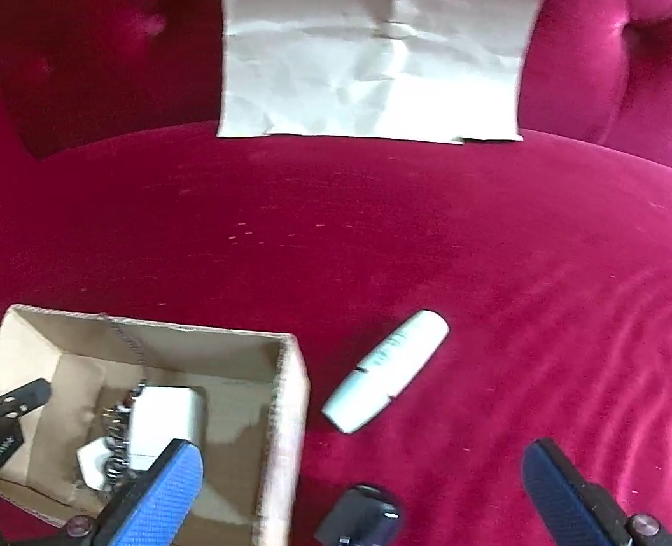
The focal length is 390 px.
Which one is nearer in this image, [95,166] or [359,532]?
[359,532]

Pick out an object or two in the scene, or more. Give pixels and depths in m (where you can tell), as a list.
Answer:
- open cardboard box (286, 435)
- white charger (162, 429): 0.193 m
- black plug adapter (363, 527): 0.159 m
- white tube (388, 371): 0.217 m

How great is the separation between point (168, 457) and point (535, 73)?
452mm

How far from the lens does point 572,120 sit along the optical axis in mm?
374

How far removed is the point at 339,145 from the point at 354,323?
191 mm

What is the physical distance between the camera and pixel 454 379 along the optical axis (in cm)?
23.0

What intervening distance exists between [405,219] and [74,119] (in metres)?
0.483

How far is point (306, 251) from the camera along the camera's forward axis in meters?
0.293

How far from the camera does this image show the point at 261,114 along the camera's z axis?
38.5 cm

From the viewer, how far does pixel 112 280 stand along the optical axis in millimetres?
293

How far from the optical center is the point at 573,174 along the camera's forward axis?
1.090 feet

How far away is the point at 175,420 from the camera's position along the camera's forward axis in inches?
7.74

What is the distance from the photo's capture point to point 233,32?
345mm

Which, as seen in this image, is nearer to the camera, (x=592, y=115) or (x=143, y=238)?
(x=143, y=238)

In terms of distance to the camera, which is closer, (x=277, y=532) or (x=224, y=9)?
(x=277, y=532)

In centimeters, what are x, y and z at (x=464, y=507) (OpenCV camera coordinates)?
(7.2, 13.2, 18.5)

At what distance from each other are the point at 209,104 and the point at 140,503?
1.469ft

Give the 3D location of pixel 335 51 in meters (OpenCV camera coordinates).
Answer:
(-0.004, -0.229, 0.357)
